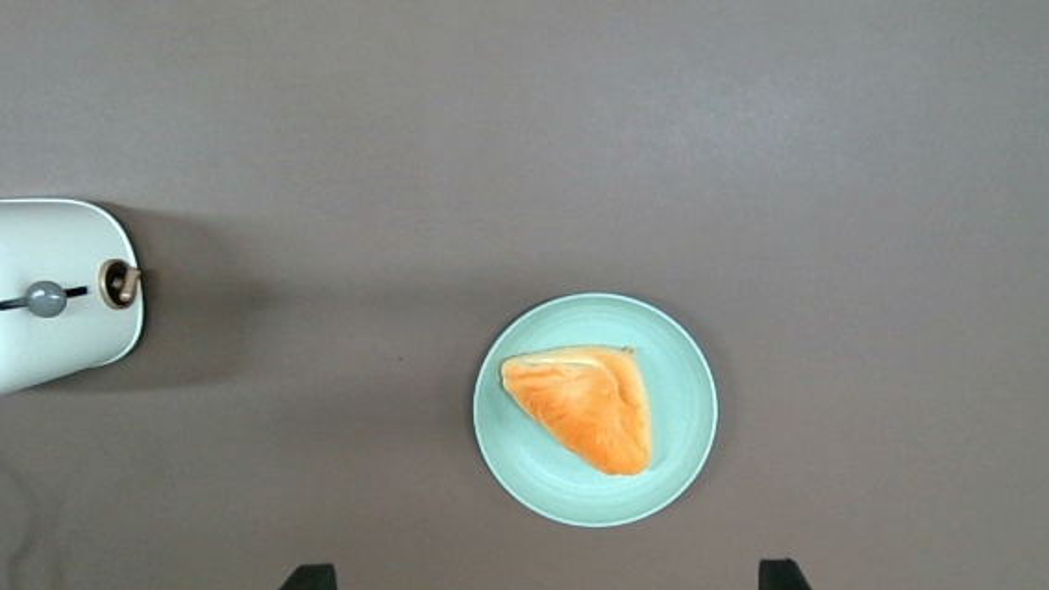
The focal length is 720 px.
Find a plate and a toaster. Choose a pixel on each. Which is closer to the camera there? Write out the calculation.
Plate: at (685, 424), depth ≈ 59.8 cm
Toaster: at (74, 341), depth ≈ 50.8 cm
Comparison: 50.8 < 59.8
Closer: toaster
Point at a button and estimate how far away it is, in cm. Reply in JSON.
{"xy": [43, 300], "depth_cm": 45.8}
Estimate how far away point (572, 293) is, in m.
0.590
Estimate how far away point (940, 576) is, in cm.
63.5
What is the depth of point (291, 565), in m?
0.631
